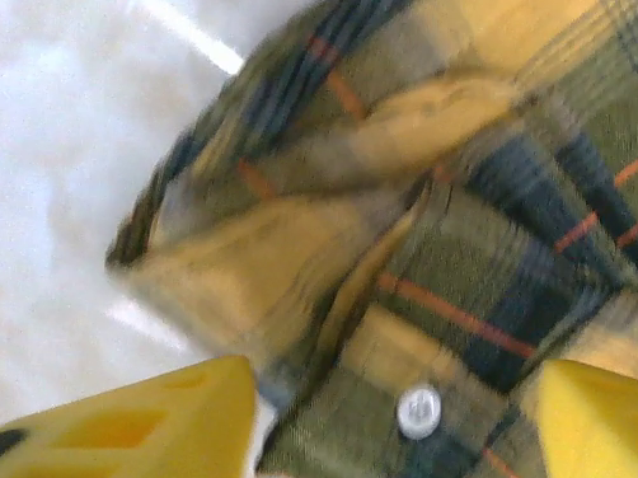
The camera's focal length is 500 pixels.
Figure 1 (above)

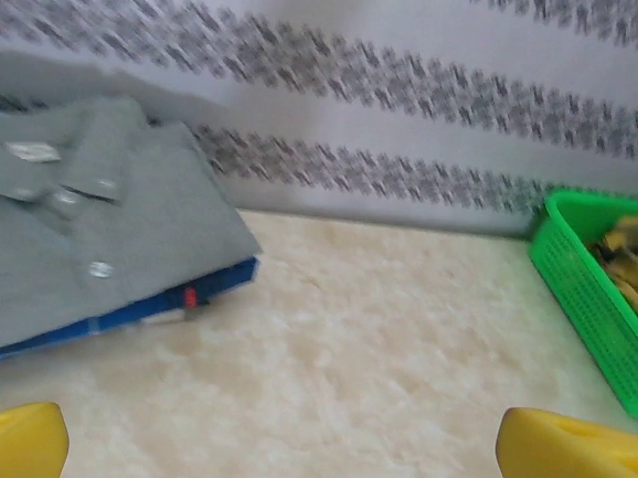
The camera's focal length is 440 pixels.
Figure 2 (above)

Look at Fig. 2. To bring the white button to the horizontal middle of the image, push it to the right.
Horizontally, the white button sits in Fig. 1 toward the right.
